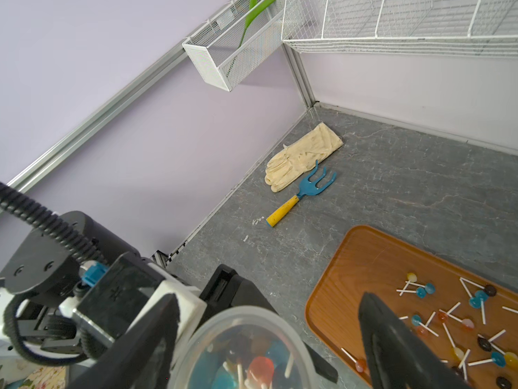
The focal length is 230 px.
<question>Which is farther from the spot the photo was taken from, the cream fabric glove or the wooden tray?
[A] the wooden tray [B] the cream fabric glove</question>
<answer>B</answer>
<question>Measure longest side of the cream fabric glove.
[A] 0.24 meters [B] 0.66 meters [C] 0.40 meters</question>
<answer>A</answer>
